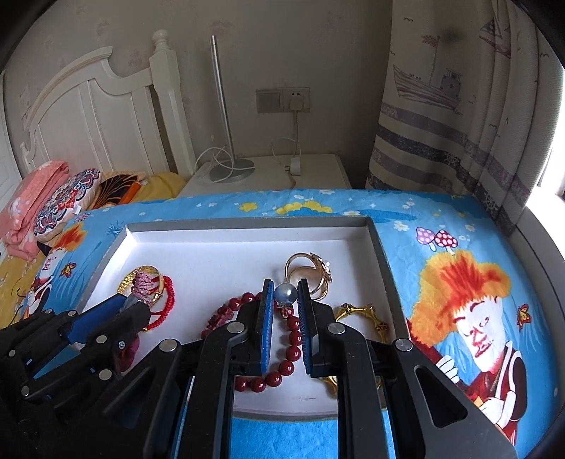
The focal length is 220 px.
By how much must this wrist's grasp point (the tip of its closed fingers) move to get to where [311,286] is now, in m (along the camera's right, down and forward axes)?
(0.023, 0.010, 0.055)

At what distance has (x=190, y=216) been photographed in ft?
0.887

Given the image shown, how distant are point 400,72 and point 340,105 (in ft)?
1.011

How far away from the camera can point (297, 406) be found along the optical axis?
0.372 feet

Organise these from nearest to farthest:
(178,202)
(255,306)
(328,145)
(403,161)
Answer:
(255,306), (178,202), (403,161), (328,145)

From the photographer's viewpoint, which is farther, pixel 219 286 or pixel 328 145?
pixel 328 145

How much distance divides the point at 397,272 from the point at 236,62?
740 millimetres

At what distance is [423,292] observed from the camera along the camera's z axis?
16.9 cm

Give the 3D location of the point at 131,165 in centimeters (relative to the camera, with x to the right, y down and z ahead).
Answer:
(-65.8, -29.3, 74.0)

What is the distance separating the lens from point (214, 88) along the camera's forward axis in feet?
1.964

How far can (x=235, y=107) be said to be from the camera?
649 millimetres

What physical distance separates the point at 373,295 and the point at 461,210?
23.3 cm

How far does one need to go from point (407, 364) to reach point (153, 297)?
0.679ft

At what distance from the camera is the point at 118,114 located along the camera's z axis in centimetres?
57.9

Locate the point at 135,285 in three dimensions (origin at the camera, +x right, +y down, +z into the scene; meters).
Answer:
(-0.146, 0.052, 0.172)

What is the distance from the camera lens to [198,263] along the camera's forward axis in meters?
0.213

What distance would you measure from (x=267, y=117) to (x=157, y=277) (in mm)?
655

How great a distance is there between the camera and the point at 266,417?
94 millimetres

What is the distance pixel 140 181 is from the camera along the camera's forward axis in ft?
2.279

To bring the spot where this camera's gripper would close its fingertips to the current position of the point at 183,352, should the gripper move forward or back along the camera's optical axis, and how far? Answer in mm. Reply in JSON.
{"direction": "back", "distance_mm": 65}

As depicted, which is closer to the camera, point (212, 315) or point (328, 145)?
point (212, 315)

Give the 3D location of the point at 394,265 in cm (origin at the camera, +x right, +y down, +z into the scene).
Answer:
(11.0, 3.3, 19.6)

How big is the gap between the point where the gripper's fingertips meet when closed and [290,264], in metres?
0.077

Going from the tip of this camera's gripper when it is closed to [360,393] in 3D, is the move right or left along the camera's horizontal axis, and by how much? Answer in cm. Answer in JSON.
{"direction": "right", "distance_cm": 2.0}

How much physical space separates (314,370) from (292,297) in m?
0.058

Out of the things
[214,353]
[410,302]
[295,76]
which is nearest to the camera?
[214,353]

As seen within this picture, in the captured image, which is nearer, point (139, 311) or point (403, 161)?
point (139, 311)
